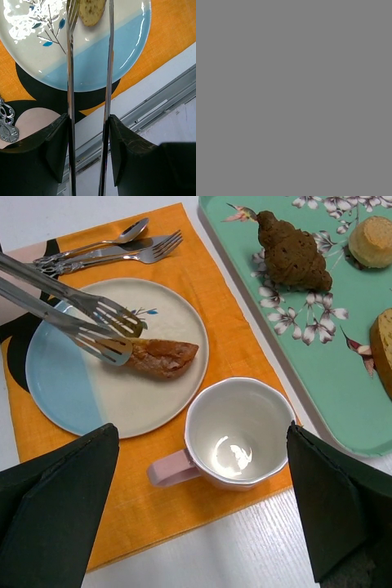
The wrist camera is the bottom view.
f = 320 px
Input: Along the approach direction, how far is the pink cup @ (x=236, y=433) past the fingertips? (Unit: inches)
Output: 3.8 inches
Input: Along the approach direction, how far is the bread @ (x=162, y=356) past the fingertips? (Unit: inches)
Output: 6.6 inches
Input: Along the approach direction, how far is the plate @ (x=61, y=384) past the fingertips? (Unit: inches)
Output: 6.1 inches
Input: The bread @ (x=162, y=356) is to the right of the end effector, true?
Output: No
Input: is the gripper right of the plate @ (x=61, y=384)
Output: Yes
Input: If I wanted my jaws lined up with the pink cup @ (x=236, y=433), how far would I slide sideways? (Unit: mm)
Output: Right by 27 millimetres
